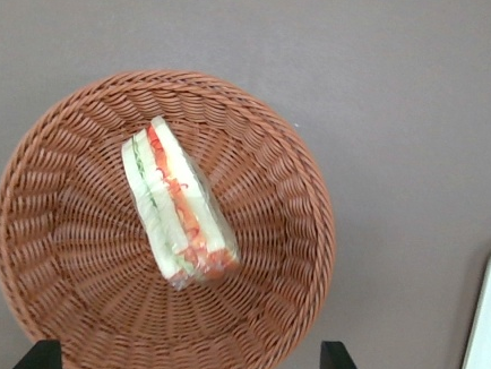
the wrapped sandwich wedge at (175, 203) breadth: 5.5 centimeters
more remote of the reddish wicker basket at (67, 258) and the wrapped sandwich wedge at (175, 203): The reddish wicker basket
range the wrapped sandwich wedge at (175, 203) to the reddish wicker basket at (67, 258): 16.1 centimeters
